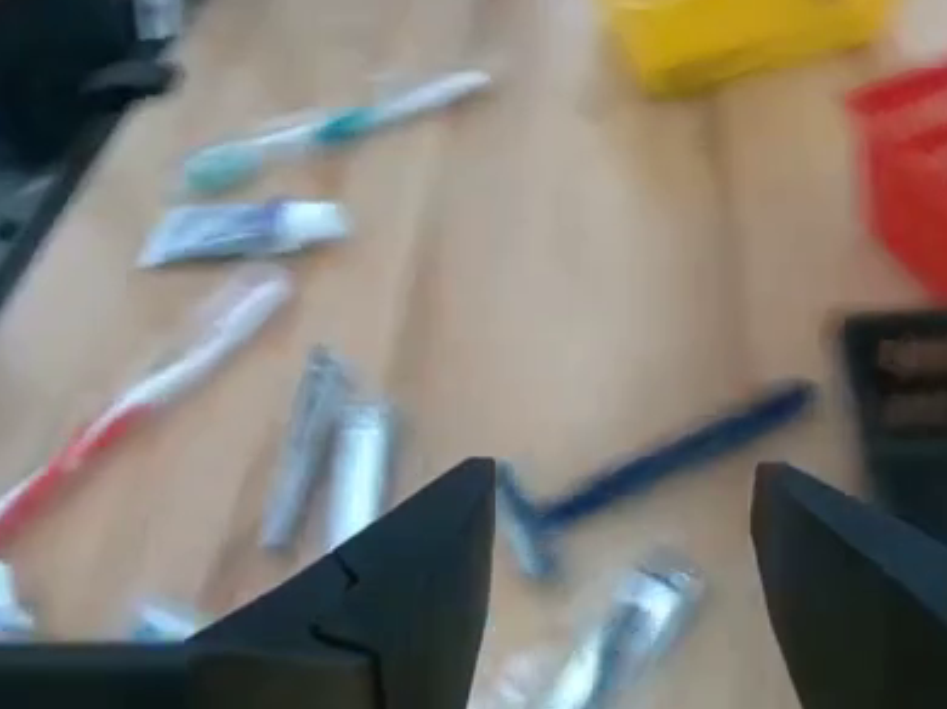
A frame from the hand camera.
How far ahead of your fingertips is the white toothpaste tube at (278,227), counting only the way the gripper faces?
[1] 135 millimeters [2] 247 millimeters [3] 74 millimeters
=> 2
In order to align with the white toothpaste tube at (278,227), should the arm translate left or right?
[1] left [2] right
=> 1
